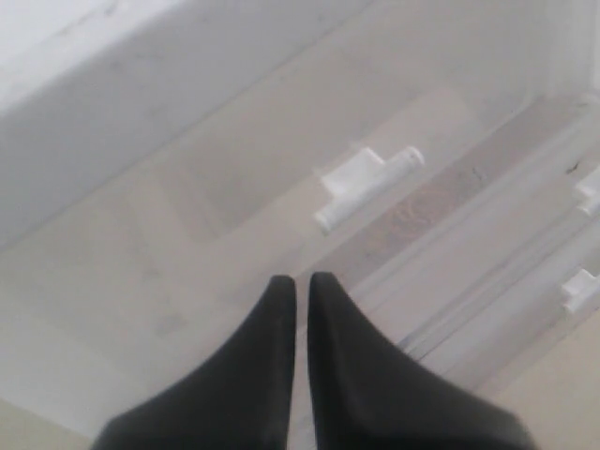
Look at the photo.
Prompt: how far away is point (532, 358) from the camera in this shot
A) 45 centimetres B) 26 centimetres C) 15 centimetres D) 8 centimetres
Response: B

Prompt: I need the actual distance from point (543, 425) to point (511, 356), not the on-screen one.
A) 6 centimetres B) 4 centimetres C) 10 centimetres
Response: B

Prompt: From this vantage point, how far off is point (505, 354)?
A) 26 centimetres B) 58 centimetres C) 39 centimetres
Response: A

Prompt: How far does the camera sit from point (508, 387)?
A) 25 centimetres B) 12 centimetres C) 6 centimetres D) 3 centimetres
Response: A

